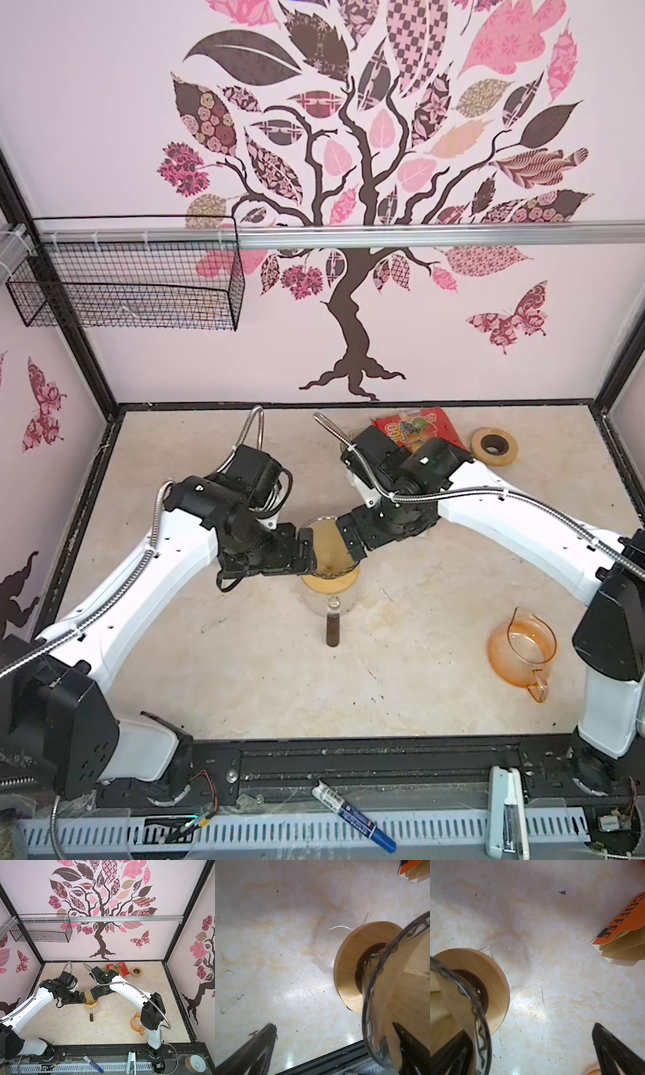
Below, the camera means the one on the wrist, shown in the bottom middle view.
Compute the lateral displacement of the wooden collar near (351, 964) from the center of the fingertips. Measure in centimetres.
Close to 2.1 centimetres to the right.
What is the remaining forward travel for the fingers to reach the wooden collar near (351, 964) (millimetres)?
46 millimetres in the pointing direction.
